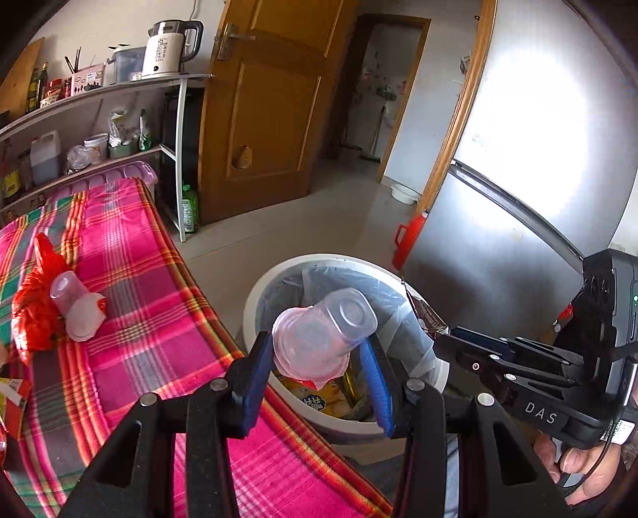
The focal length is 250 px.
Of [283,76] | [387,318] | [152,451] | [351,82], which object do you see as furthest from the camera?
[351,82]

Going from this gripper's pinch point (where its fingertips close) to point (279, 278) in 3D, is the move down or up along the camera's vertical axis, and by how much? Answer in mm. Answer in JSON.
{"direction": "up", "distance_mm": 30}

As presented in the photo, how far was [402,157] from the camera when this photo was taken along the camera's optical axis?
2.111 metres

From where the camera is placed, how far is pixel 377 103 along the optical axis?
2.821m

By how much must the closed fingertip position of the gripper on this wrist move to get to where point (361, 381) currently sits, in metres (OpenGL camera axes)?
(0.078, -0.145, -0.250)

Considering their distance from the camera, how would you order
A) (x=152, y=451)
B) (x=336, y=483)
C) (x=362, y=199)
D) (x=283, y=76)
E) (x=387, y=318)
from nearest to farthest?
(x=152, y=451)
(x=336, y=483)
(x=387, y=318)
(x=283, y=76)
(x=362, y=199)

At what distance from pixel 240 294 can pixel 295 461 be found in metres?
0.813

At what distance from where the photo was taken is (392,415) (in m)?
0.065

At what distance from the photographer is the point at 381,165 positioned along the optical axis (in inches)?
91.67

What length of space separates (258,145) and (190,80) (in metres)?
0.534

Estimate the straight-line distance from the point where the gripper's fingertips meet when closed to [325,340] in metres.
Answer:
0.020

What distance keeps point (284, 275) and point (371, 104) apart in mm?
3495

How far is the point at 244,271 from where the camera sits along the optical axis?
3.203ft

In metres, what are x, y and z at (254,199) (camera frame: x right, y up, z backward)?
(-0.341, 0.414, -1.300)

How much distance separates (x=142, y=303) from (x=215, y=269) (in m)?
0.821

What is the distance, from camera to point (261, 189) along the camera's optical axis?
1.295 meters

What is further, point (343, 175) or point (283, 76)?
point (343, 175)

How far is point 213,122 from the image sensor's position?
0.835m

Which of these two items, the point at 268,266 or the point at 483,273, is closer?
the point at 483,273

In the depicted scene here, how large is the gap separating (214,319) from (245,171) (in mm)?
1135

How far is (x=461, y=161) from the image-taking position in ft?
1.601

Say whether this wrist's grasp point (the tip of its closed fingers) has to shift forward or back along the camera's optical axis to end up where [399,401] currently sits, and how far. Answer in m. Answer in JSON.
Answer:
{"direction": "back", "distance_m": 0.060}

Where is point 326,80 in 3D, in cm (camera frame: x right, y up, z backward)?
(6.1, 111.1, -108.6)

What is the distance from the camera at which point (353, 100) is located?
2480 millimetres

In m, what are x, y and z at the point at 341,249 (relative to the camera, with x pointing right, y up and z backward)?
(0.135, 0.126, -1.263)

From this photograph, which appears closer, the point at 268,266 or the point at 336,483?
the point at 336,483

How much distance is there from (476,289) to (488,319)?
0.097 meters
